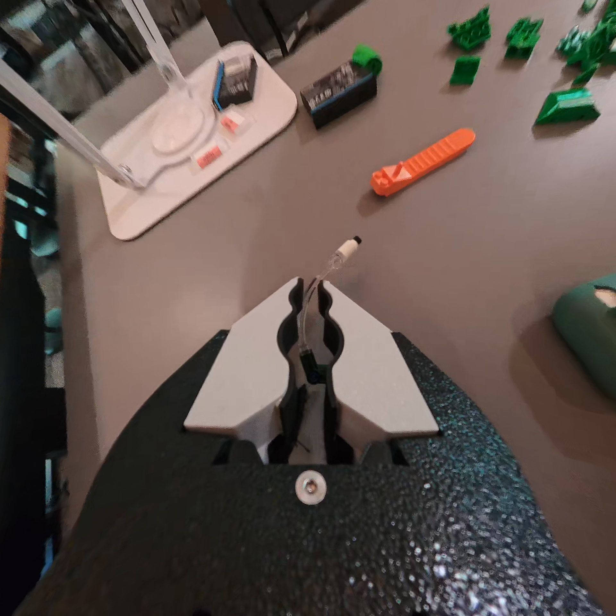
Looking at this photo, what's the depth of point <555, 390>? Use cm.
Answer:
about 12.7 centimeters
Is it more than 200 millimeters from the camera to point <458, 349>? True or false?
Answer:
false
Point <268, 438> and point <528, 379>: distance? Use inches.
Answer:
about 5.4 inches
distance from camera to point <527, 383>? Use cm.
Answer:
about 13.1 centimeters
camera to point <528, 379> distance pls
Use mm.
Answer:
about 131 millimeters
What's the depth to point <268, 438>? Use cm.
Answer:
about 7.2 centimeters
